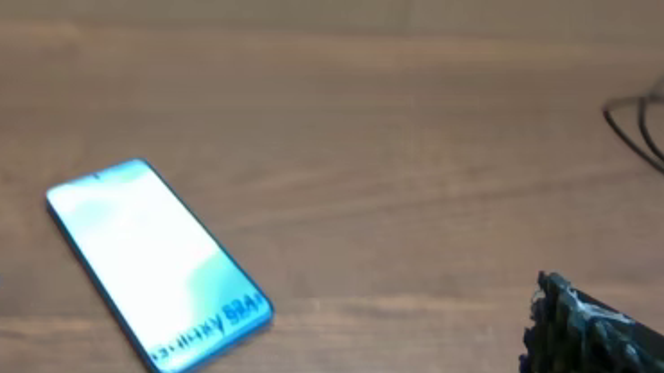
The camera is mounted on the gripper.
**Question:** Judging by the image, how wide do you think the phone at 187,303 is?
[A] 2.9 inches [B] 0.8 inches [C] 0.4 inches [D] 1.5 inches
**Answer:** [A]

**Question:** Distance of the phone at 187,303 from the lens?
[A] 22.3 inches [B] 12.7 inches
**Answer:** [B]

